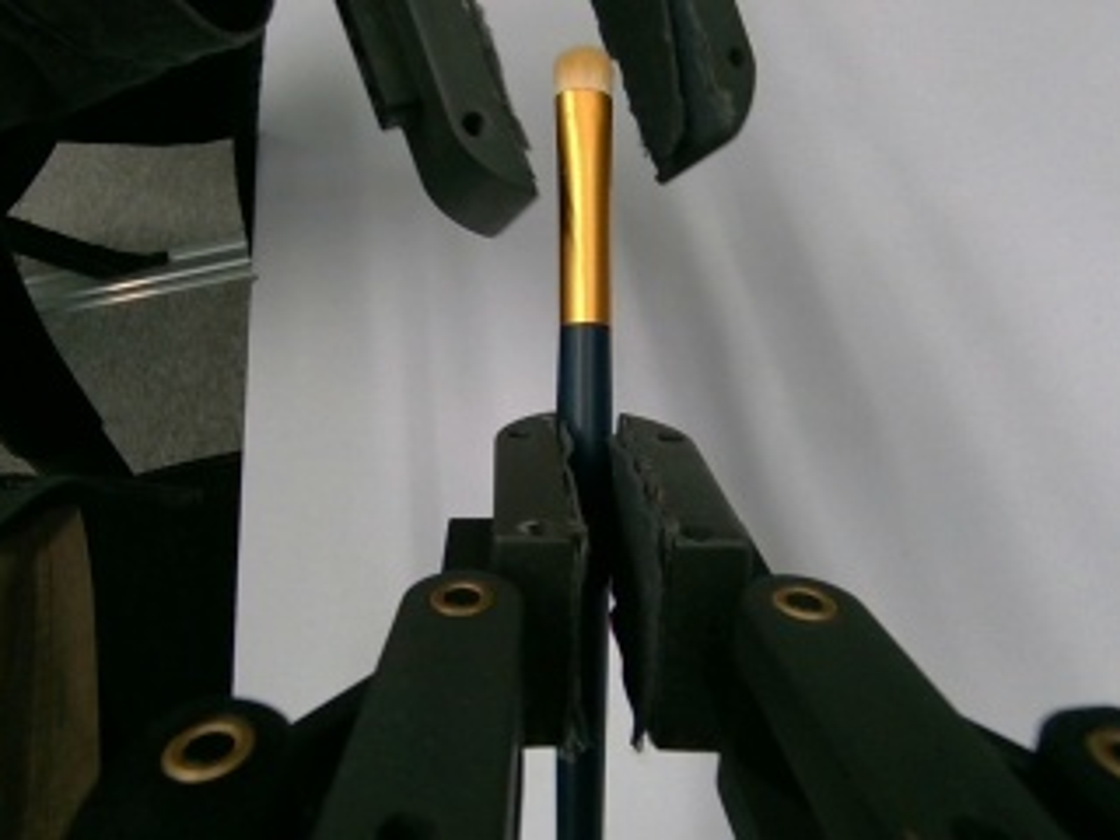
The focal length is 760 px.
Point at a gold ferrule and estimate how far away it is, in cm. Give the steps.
Pixel: (586, 110)
Edges: (584, 92), (584, 320)
Size in the image = 320 - 92 = 228 px
Actual size ~ 2.7 cm
Distance from the camera = focal length * actual size / size in the image = 760 * 2.7 / 228 = 9.0 cm
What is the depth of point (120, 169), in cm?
135.6
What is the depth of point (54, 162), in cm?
140.0
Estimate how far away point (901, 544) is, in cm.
19.7
